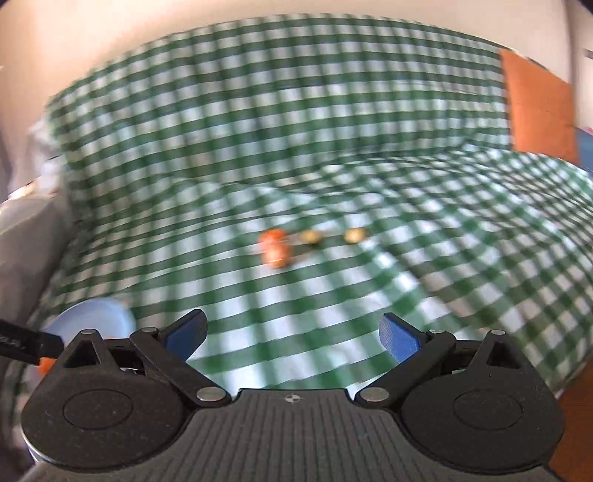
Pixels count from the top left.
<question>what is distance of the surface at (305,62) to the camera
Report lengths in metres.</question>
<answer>approximately 0.567m</answer>
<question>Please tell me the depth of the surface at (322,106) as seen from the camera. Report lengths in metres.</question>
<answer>approximately 0.612m</answer>
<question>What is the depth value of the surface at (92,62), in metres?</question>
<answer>approximately 0.546m</answer>
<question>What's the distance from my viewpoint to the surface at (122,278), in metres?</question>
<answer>approximately 0.420m</answer>
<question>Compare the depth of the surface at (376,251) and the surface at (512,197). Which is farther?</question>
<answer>the surface at (512,197)</answer>
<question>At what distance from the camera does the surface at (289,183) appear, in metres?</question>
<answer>approximately 0.627m</answer>
